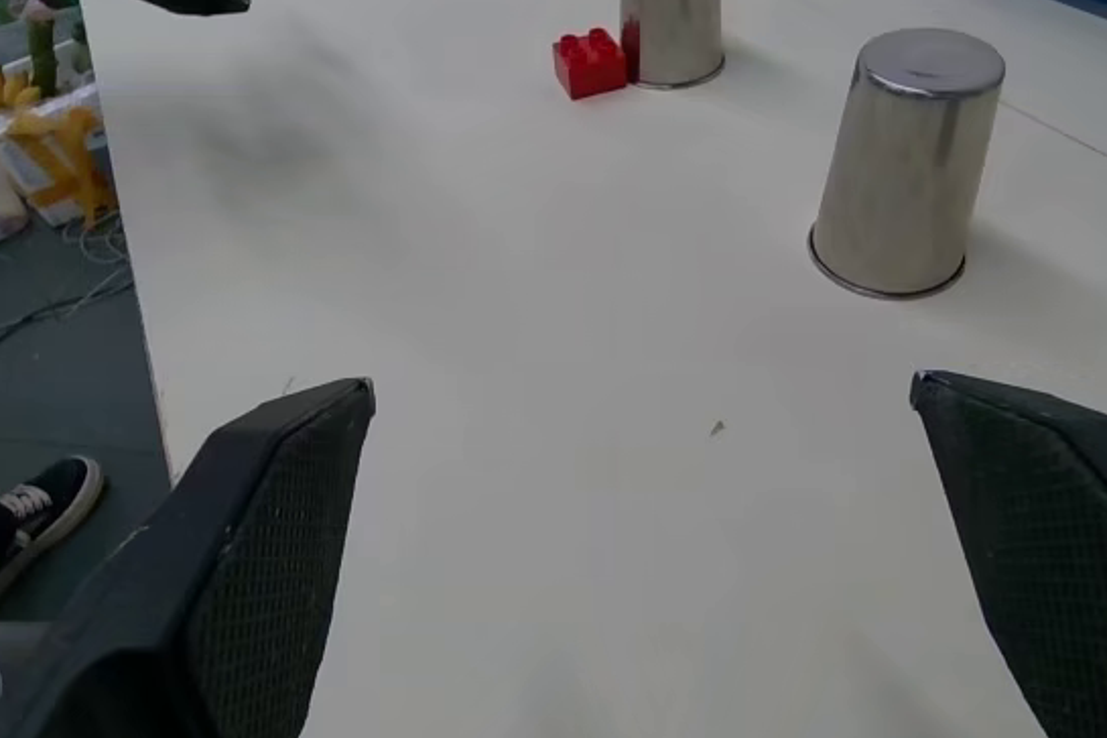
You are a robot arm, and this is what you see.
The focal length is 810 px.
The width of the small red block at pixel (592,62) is 3.5 cm.
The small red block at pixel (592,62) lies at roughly 41.9 cm from the camera.
